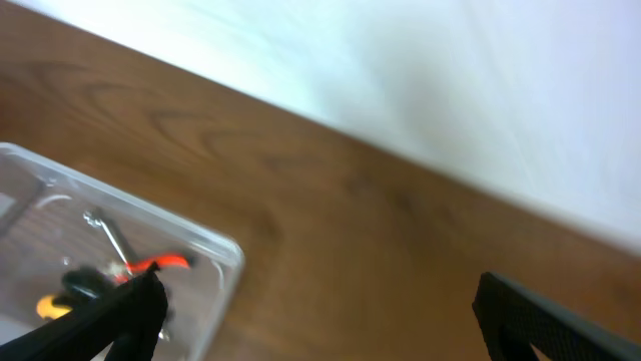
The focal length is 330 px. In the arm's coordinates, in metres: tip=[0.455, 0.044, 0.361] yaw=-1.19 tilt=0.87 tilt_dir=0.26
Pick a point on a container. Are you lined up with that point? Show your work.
Container: at (204, 241)
Spot straight below the gripper: (277, 322)
Error right in the image ≈ -0.109 m
Error up in the image ≈ 0.104 m
Image right, in the arm's axes = (cos(yaw), sin(yaw)) = (cos(-1.19), sin(-1.19)) = (0.372, -0.928)
Image up, in the arm's axes = (-sin(yaw), cos(yaw)) = (0.928, 0.372)
Move = error right * image right + error up * image up = -0.109 * (0.372, -0.928) + 0.104 * (0.928, 0.372) = (0.056, 0.140) m
New position = tip + move = (0.455, 0.044) + (0.056, 0.140) = (0.511, 0.184) m
Length of the move = sqrt(0.056^2 + 0.140^2) = 0.151 m
Lined up (within 0.02 m)? 0.151 >= 0.02, so no
